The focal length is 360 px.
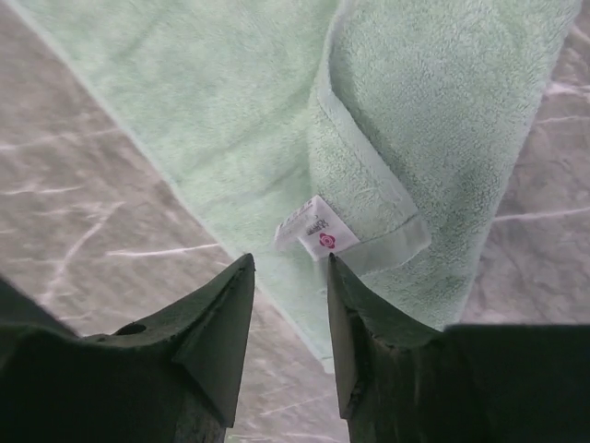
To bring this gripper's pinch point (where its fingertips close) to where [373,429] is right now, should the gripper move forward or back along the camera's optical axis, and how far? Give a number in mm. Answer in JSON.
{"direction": "back", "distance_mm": 82}

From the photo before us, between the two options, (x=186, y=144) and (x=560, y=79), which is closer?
(x=560, y=79)

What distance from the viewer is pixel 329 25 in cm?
14.1

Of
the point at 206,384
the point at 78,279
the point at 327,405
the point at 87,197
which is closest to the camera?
the point at 206,384

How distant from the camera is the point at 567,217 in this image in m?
0.167

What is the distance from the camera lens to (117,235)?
226 mm

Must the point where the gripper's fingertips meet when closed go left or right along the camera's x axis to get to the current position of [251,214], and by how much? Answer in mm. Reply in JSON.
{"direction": "left", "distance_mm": 23}

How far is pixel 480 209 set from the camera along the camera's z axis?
0.544 ft

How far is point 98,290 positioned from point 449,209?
0.242m

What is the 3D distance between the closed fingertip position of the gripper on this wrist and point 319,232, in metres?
0.033

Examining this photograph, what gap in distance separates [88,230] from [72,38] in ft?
0.377

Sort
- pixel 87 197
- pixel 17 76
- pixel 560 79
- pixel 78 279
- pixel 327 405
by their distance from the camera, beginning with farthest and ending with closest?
pixel 327 405, pixel 78 279, pixel 87 197, pixel 17 76, pixel 560 79

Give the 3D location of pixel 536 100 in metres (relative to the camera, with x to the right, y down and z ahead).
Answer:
(0.092, -0.047, 0.141)

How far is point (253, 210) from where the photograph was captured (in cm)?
19.7

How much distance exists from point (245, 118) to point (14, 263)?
0.220 meters

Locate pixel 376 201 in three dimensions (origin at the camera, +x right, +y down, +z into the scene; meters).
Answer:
(0.033, -0.008, 0.161)

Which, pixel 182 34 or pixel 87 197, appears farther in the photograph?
pixel 87 197

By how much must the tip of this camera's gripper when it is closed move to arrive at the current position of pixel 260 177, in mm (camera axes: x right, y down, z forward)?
(-16, -40, 35)

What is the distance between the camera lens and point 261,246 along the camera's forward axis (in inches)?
8.26

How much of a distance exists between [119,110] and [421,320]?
196mm

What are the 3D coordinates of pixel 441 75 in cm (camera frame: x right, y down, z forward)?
(5.5, -5.7, 14.3)

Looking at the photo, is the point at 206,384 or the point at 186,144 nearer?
the point at 206,384

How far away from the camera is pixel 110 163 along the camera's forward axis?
0.644ft

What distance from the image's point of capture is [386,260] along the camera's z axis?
0.177 metres

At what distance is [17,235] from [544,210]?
0.316 m

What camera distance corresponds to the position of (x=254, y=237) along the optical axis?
0.207 metres

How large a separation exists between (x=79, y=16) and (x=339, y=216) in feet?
0.473
